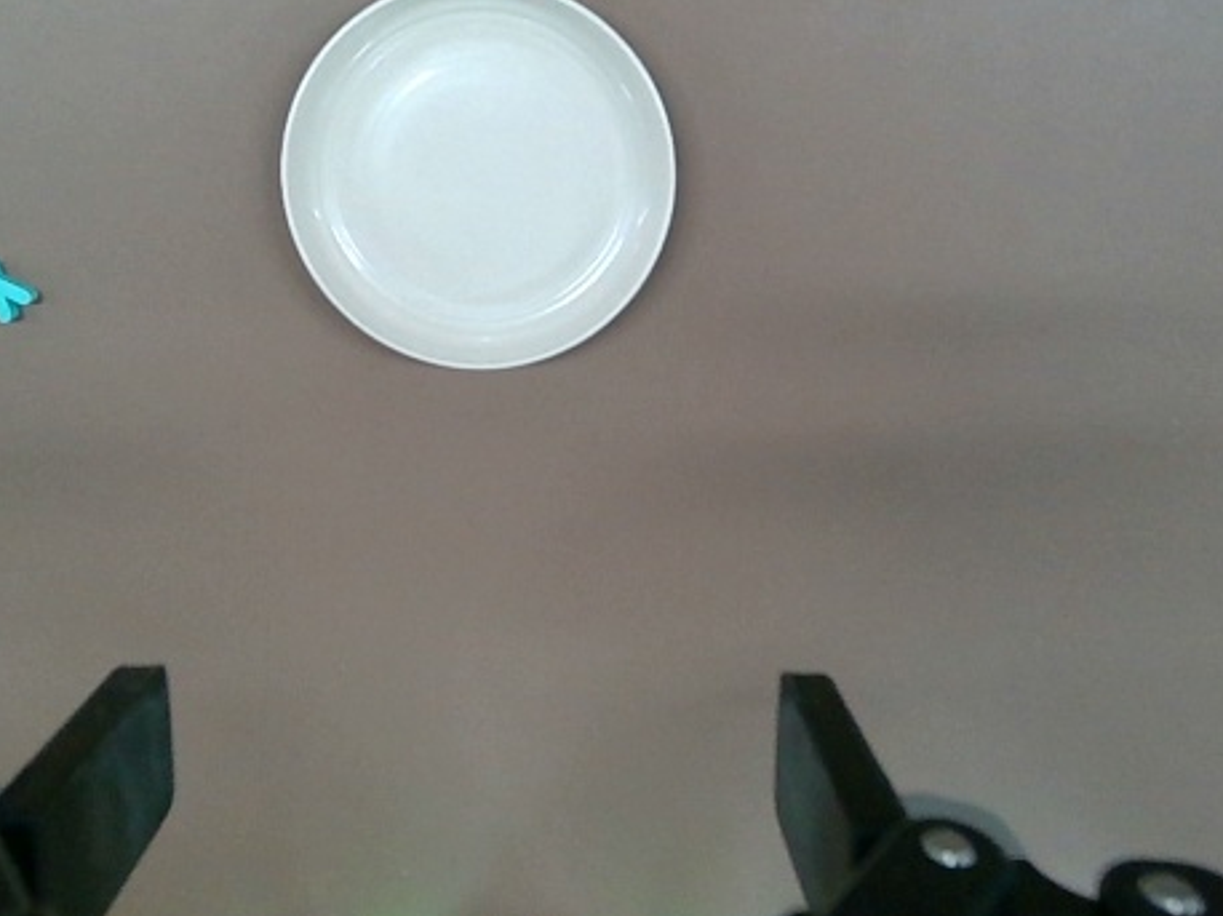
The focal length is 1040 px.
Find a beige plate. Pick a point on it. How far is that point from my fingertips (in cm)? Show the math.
Where the fingertips would meet: at (483, 695), depth ≈ 16.4 cm
Beige plate: at (481, 172), depth ≈ 54.1 cm
Ahead = object depth - fingertip depth = 54.1 - 16.4 = 37.7 cm
Right of the fingertips ≈ -2.5 cm
Down from the fingertips ≈ -13.6 cm
Distance = √(ahead² + right² + down²) = √(37.7² + (-2.5)² + (-13.6)²) = 40.2 cm
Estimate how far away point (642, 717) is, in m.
0.622
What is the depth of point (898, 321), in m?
0.567
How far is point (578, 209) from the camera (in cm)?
54.5
